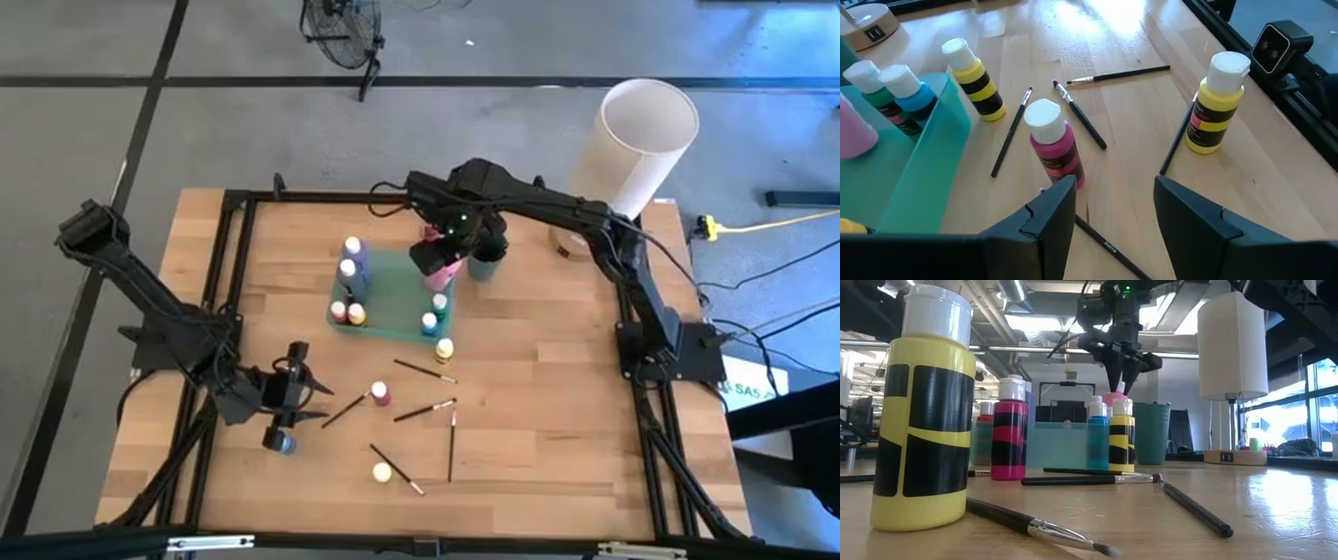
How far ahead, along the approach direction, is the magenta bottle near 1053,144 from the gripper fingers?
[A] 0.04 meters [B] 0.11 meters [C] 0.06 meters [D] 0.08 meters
D
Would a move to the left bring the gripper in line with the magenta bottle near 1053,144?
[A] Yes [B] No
A
